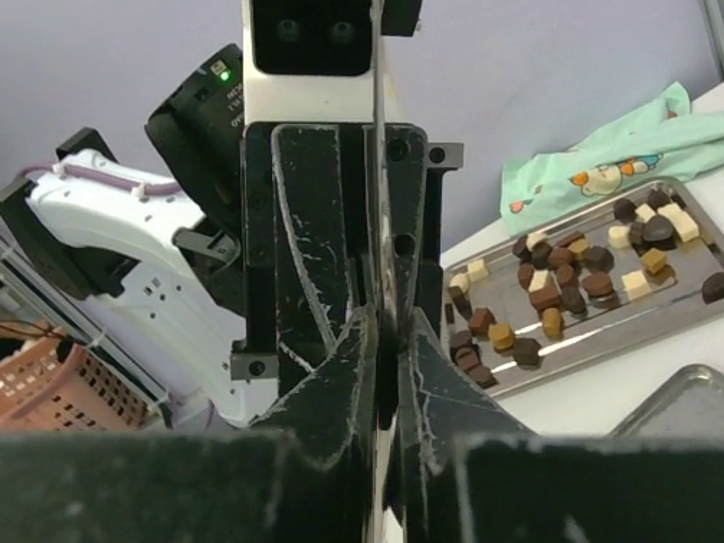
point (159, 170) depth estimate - 84.9 cm
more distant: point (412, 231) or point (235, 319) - point (235, 319)
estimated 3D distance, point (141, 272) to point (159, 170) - 34.8 cm
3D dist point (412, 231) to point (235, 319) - 42.1 cm
